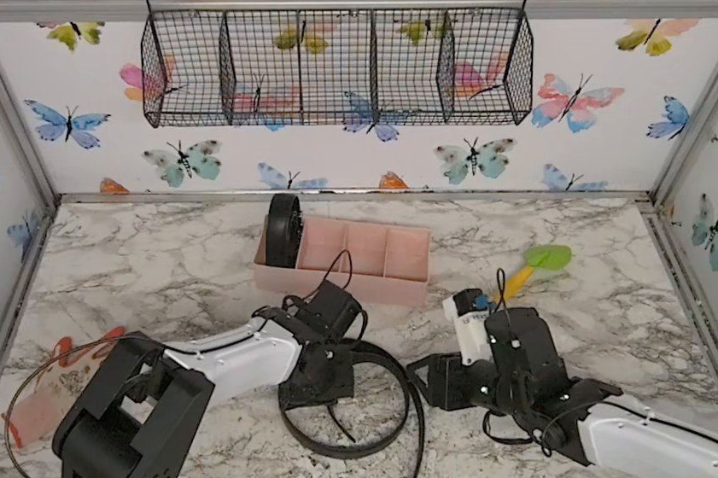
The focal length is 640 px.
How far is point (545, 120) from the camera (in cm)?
116.0
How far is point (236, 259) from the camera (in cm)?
114.0
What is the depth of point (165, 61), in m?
1.009
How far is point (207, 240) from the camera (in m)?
1.168
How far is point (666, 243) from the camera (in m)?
1.197
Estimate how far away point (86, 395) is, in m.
0.535
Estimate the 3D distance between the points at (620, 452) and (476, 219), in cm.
66.4
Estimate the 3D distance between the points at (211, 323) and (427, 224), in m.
0.436
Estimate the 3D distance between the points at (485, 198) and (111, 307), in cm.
71.9
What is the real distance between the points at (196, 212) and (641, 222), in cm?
83.3
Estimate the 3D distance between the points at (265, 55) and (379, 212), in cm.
37.5
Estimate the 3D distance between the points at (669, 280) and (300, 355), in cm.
75.3
